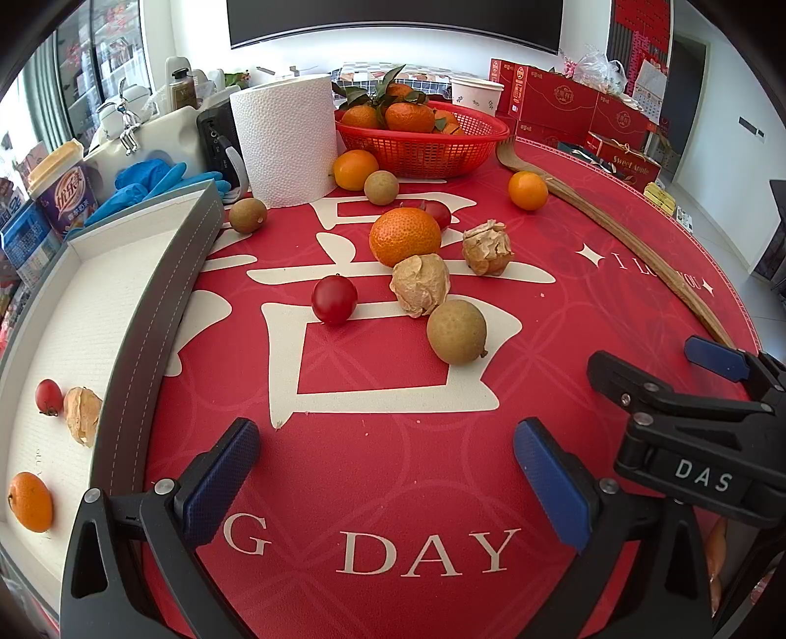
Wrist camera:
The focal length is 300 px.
**Question:** The mandarin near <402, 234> is where the brown round fruit near <249, 214> has to end up. Which way does it move, left or right? Return JSON.
**Answer:** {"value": "right"}

**Question:** Camera directions only: what left/right, up/down and forward/back move takes the brown round fruit near <249, 214> to the cherry tomato near <334, 298>? Answer in metres. Roughly is fine. Positive means right and down and forward. Return JSON.
**Answer:** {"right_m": 0.07, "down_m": 0.07, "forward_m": -0.05}

**Question:** Is the cherry tomato near <334, 298> narrower than 0.039 meters or not? Return JSON.
**Answer:** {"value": true}

